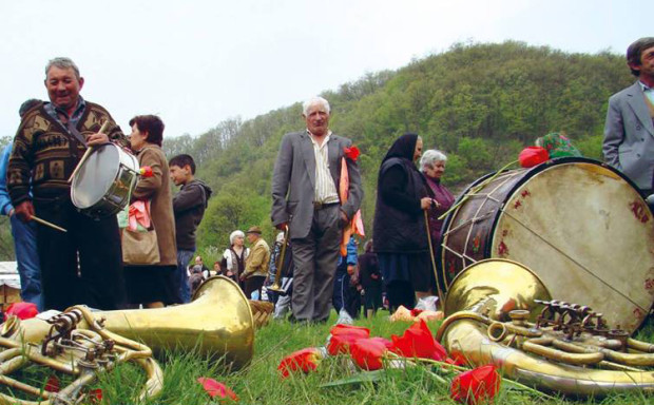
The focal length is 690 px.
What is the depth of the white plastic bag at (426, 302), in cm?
623.0
